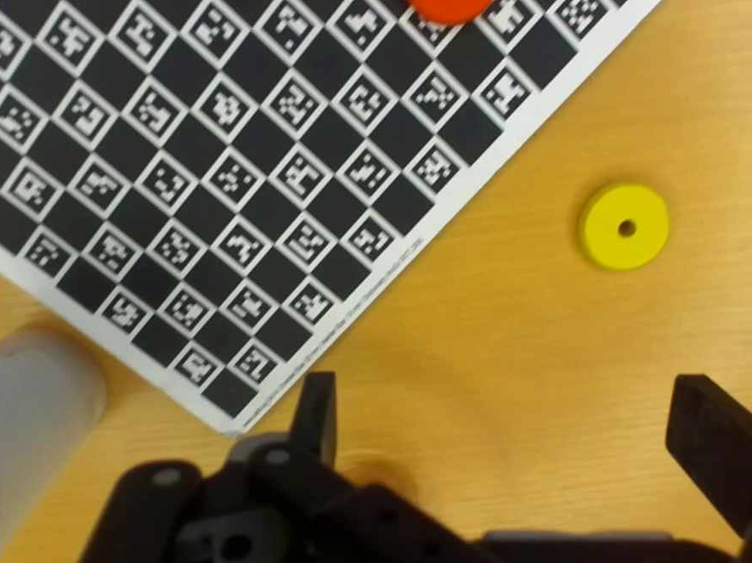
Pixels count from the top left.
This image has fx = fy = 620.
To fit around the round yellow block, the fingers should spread 37 millimetres.
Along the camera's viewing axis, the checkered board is 259 millimetres out.
